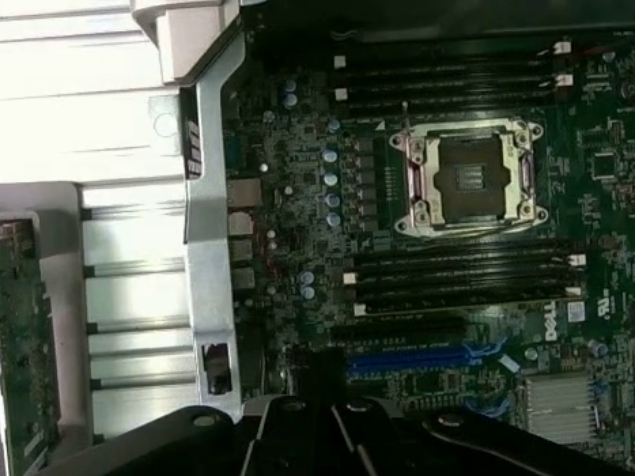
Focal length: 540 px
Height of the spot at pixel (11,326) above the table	3 inches.
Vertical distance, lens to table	14 inches.
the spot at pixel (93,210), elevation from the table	0 inches.
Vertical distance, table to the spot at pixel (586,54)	1 inch.
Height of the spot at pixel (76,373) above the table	0 inches.
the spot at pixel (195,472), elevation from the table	11 inches.
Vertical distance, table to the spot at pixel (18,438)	3 inches.
